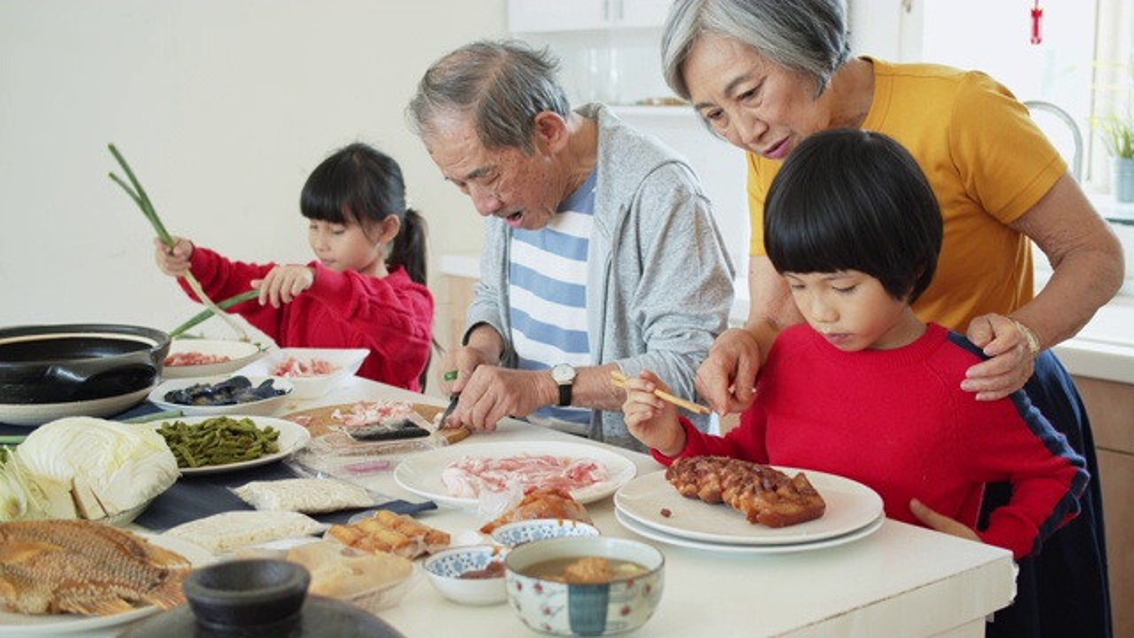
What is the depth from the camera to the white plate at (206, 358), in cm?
280.1
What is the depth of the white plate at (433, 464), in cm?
194.0
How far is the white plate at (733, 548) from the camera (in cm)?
148.0
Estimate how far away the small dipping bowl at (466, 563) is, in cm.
135.9
